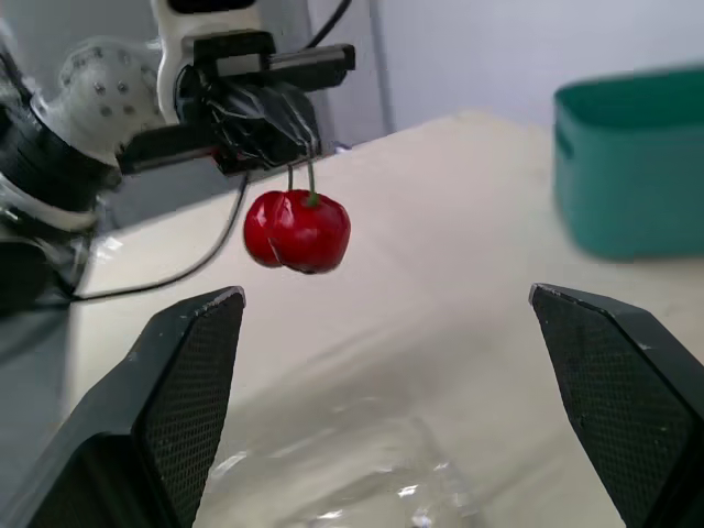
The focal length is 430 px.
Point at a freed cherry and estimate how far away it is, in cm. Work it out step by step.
Pixel: (309, 228)
Endpoints: (269, 221), (348, 243)
Apparent span = √((348 - 269)² + (243 - 221)²) = 82 px
Real span ≈ 3.2 cm
Distance = focal length × real span / apparent span = 430 × 3.2 / 82 = 16.8 cm
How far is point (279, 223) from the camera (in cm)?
15.7
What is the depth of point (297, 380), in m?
0.39
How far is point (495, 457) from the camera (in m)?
0.31
